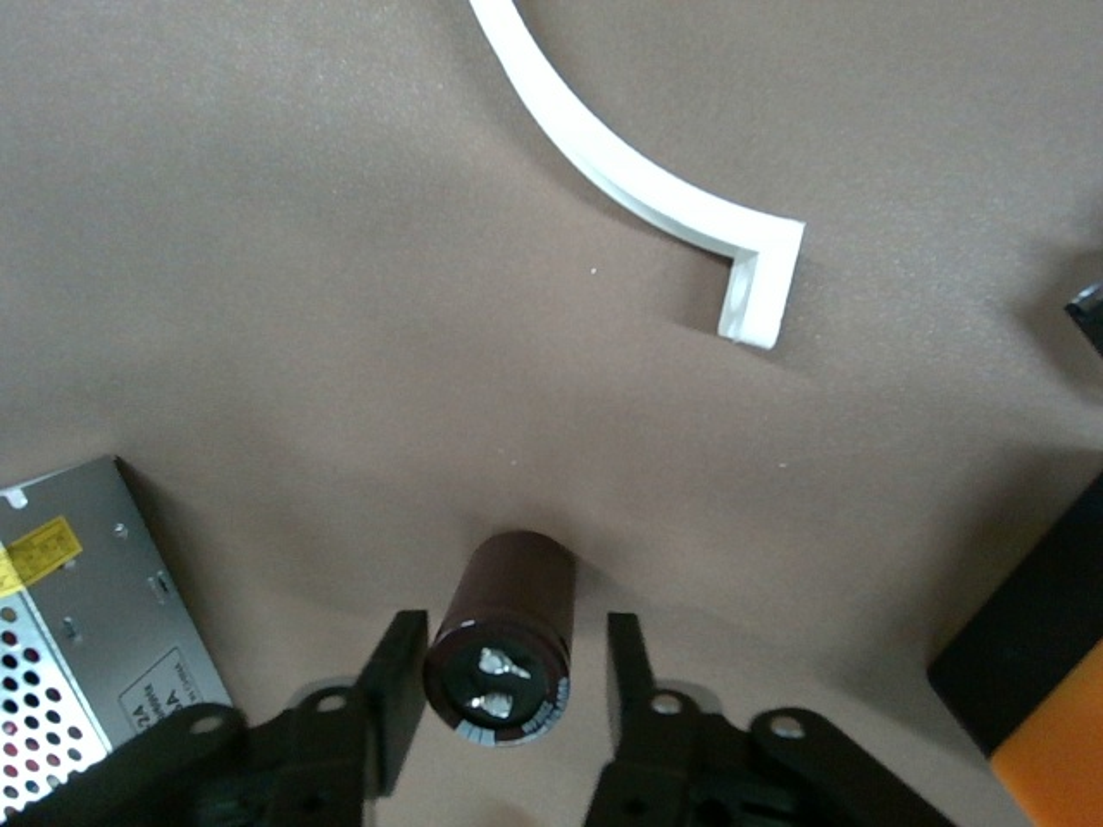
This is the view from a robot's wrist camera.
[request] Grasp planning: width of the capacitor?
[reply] 1.1 inches
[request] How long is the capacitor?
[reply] 2.0 inches
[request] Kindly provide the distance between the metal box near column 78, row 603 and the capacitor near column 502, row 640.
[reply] 4.1 inches
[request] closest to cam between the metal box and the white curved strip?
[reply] The white curved strip
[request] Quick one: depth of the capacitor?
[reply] 5.1 inches
